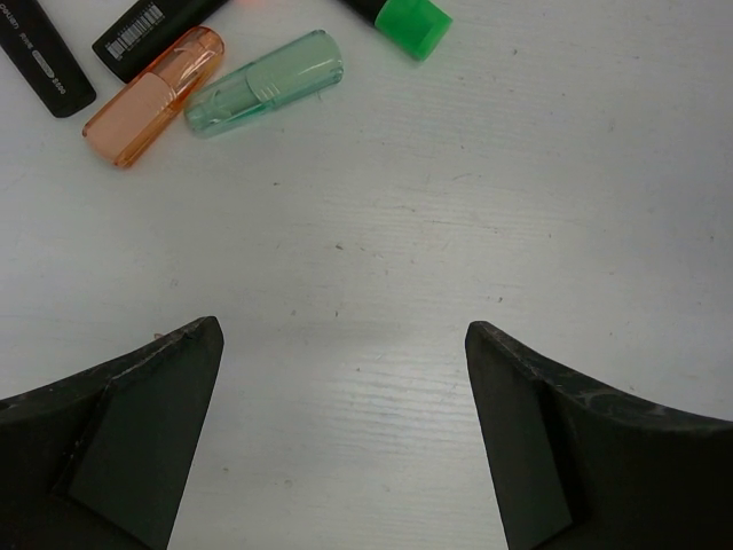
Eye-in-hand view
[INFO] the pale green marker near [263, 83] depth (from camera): 0.225m
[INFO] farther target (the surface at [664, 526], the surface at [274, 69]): the surface at [274, 69]
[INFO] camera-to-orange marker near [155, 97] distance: 0.220m
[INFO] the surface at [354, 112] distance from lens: 0.241m
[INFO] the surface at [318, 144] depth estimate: 0.240m
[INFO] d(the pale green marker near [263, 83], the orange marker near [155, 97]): 0.054m
